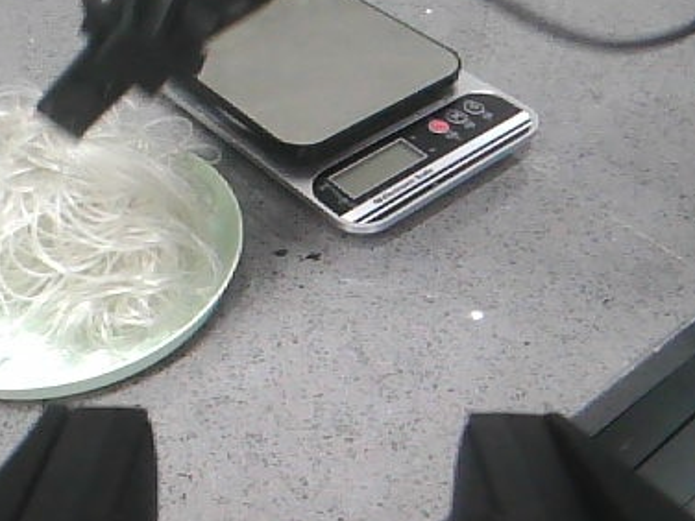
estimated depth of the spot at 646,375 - 428 mm
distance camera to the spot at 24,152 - 393 mm
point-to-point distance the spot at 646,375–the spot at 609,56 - 262 mm
